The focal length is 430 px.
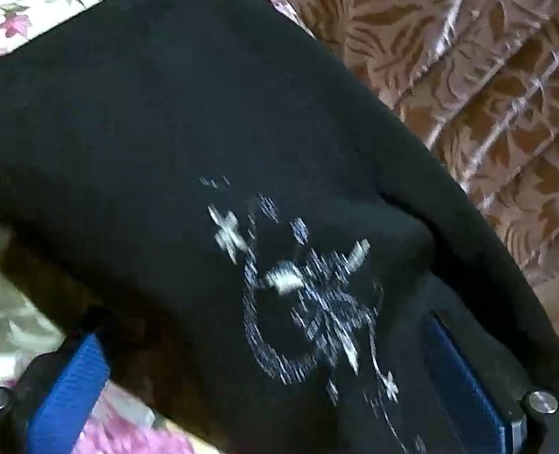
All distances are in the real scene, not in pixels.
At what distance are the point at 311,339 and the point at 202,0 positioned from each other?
0.197 metres

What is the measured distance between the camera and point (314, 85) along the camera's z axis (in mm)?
244

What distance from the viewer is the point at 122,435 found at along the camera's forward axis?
9.5 cm

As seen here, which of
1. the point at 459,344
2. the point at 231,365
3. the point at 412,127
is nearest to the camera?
the point at 459,344

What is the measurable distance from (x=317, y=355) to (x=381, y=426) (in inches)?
1.73

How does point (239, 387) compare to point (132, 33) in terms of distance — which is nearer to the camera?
point (239, 387)

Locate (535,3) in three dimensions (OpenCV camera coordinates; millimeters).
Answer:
(279, -233, 354)

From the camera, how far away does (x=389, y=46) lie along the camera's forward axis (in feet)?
1.465

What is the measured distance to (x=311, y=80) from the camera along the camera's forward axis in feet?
0.801

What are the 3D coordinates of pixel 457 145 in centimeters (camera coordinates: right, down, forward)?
(22.7, -10.0, 50.1)

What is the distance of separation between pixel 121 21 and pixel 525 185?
0.517 m

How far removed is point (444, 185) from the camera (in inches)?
10.61

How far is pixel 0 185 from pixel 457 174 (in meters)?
0.528

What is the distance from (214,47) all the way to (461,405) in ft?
0.645

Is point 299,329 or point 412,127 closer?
point 299,329

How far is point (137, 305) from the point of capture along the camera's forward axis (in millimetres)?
112

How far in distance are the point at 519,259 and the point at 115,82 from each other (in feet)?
1.804

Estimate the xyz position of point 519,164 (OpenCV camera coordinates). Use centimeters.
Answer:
(30.5, -7.3, 47.9)

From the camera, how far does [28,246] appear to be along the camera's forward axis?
10.4 cm

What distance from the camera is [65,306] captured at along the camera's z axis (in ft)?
0.341

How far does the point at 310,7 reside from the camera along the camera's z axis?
1.530 feet

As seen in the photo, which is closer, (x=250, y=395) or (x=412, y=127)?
(x=250, y=395)

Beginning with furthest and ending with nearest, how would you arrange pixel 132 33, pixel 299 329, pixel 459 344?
pixel 132 33, pixel 299 329, pixel 459 344
